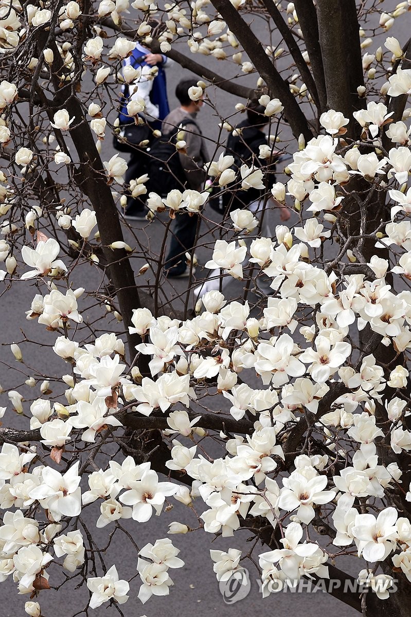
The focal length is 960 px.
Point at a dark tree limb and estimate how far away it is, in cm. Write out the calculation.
Position in the image: (99, 201)
Opposite edges: (44, 33), (148, 371)
Apparent size = √((148 − 44)² + (371 − 33)²) = 354 px
Real size ≈ 153.7 cm
Depth = focal length × real size ÷ apparent size = 960 × 153.7 ÷ 354 = 416.8 cm
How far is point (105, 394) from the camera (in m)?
3.320
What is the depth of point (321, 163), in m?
3.499
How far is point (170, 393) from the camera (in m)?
3.345
